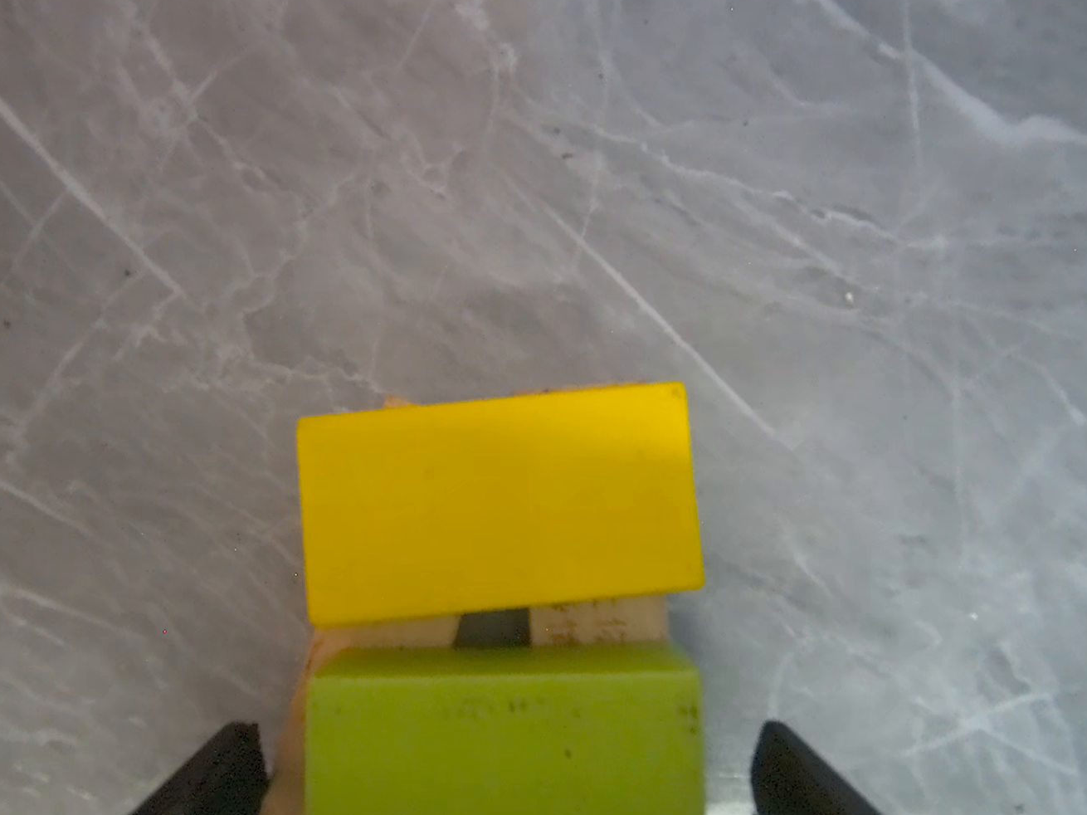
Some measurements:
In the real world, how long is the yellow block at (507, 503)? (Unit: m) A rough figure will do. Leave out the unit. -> 0.06
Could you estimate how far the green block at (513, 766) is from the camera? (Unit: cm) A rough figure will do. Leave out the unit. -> 8
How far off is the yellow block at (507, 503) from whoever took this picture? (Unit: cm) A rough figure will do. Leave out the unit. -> 9
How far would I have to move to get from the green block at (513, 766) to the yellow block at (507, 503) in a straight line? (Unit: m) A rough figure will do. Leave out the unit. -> 0.04
